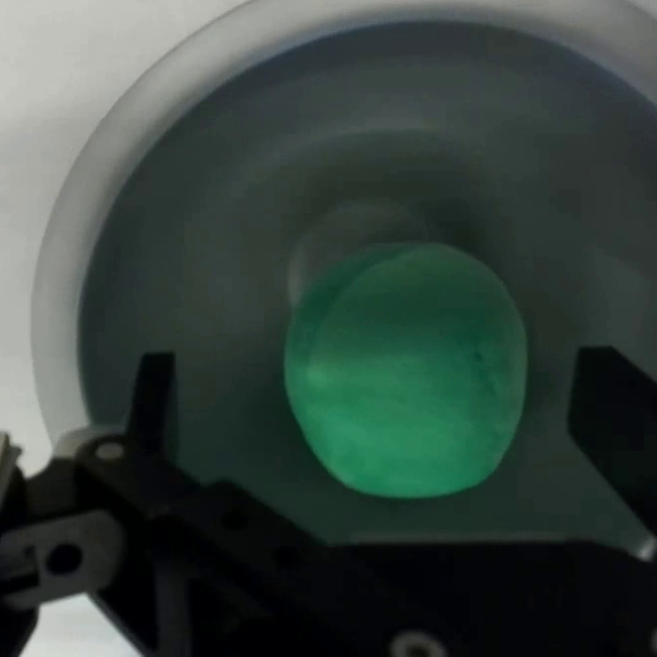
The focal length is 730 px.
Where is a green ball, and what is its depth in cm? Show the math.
Position in the image: (407, 375)
Opposite edges: (405, 243), (405, 498)
Apparent size = 498 - 243 = 255 px
True size: about 5.4 cm
Distance from the camera = focal length * true size / apparent size = 730 * 5.4 / 255 = 15.5 cm
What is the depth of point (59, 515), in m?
0.106
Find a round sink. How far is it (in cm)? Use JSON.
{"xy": [64, 271], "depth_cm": 16.2}
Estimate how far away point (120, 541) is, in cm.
10.6
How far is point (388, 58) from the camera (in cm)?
14.6
